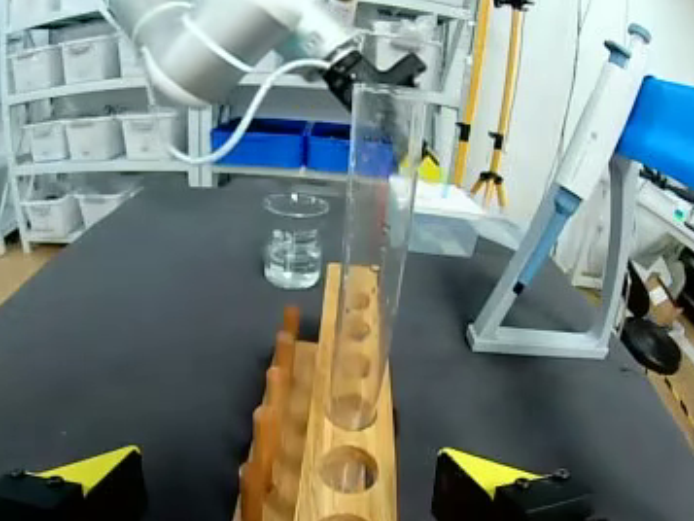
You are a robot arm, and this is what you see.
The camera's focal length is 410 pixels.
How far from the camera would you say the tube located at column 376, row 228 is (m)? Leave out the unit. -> 0.121
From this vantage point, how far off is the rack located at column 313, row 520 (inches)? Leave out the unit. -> 4.4
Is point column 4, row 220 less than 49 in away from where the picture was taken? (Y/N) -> N
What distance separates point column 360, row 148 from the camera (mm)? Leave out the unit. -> 113
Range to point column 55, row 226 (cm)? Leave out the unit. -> 185.2
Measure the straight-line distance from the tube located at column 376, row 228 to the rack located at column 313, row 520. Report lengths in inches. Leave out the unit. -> 3.7
